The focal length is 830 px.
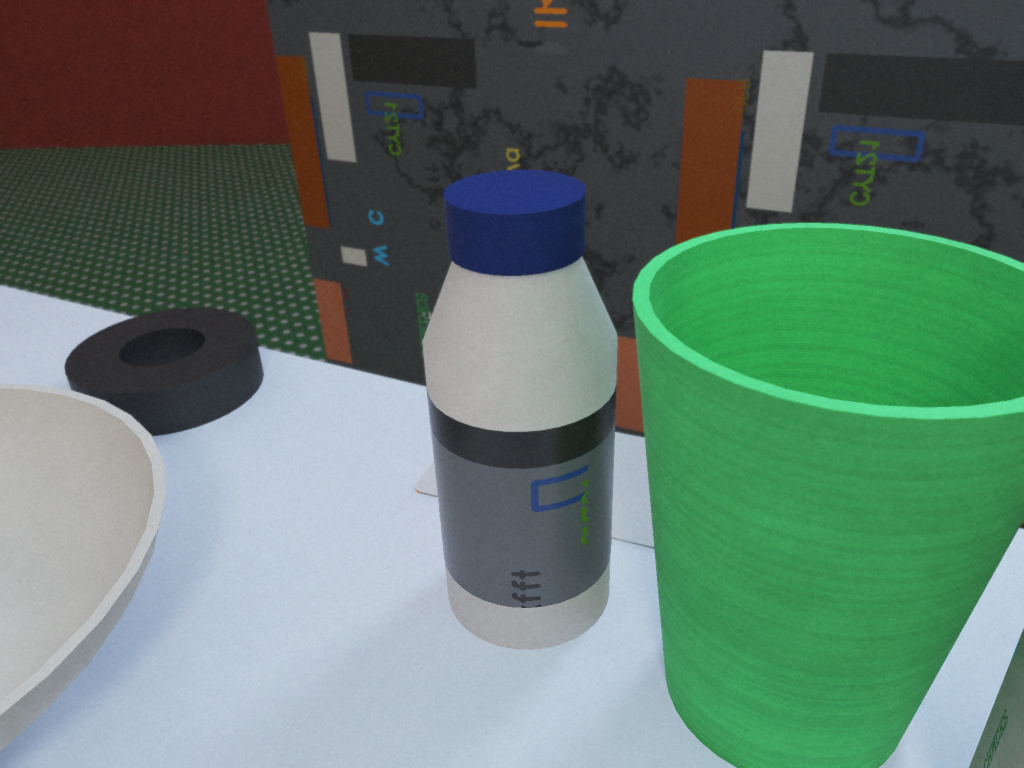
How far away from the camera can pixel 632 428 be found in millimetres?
709

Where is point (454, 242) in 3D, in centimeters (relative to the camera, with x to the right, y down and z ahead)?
(-1.2, -2.9, 17.3)

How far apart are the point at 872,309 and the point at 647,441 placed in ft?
0.208

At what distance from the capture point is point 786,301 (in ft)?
0.618

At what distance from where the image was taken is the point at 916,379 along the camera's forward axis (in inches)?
7.18

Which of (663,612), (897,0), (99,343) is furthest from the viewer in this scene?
(897,0)

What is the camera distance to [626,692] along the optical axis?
201mm

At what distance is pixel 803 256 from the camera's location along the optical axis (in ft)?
0.604

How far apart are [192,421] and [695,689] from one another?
210 millimetres

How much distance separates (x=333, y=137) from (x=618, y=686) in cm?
60.3

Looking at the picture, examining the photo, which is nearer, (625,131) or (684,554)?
(684,554)

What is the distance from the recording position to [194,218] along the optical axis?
8.946ft

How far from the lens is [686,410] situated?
0.139 metres

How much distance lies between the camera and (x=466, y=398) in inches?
7.04

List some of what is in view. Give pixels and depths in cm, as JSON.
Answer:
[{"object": "cup", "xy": [819, 495], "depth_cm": 12.9}]

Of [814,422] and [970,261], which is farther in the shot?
[970,261]

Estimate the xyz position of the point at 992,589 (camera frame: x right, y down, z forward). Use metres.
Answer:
(0.131, 0.056, 0.226)

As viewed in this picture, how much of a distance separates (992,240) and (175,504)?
0.492 metres
